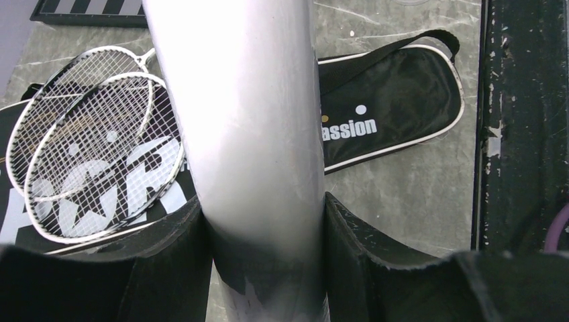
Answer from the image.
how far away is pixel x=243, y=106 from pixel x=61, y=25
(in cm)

About 59.2 cm

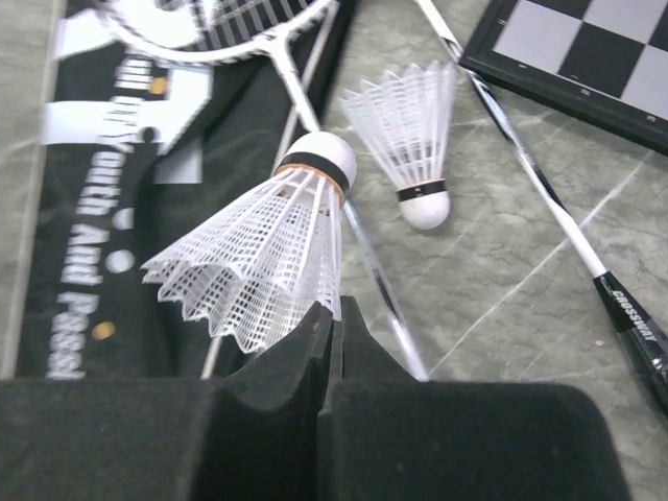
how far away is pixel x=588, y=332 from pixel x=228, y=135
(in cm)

About 22.6 cm

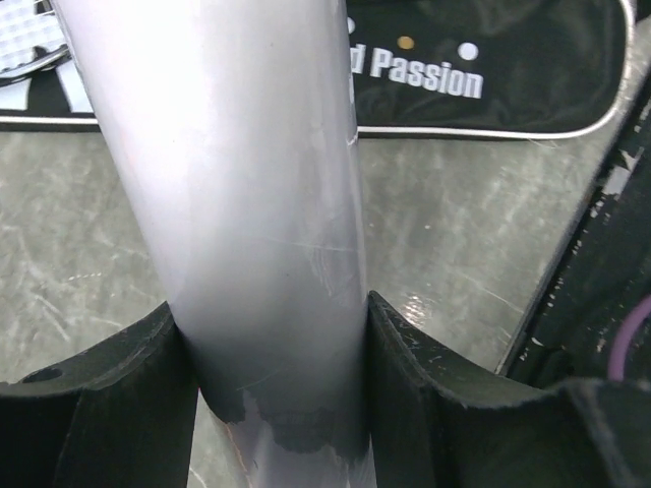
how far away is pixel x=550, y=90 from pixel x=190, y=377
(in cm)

About 26.2 cm

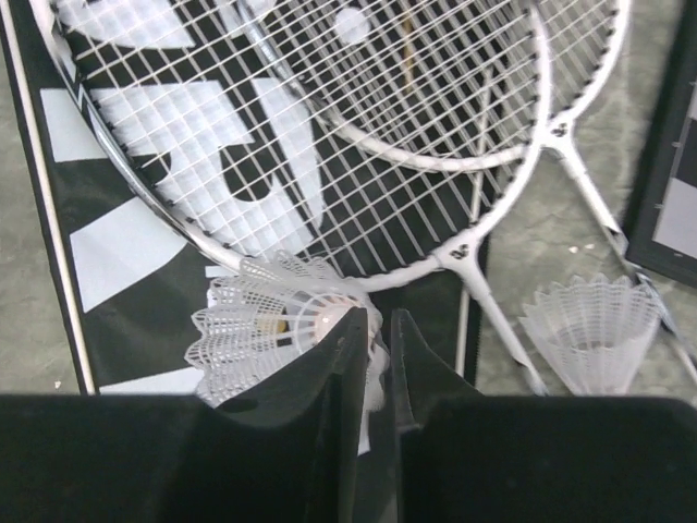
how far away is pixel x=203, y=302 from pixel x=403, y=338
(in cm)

About 11.8 cm

